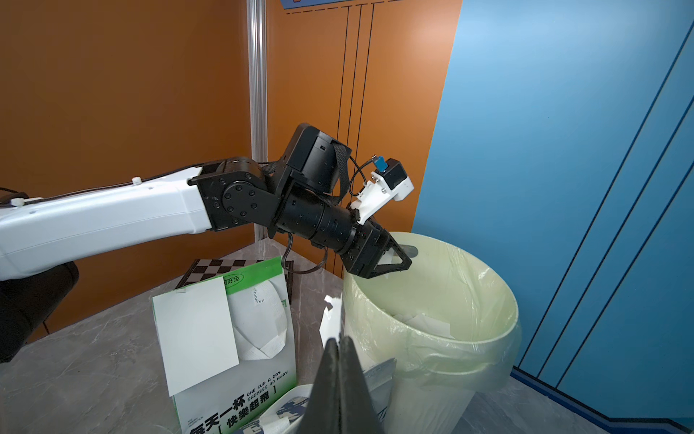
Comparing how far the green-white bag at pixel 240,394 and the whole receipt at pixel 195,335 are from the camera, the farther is the green-white bag.
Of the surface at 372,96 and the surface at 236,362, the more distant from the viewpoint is the surface at 372,96.
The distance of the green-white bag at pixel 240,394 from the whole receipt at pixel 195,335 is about 0.15 m.
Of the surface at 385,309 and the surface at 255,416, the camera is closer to the surface at 255,416.
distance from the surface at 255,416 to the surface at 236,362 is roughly 0.15 m
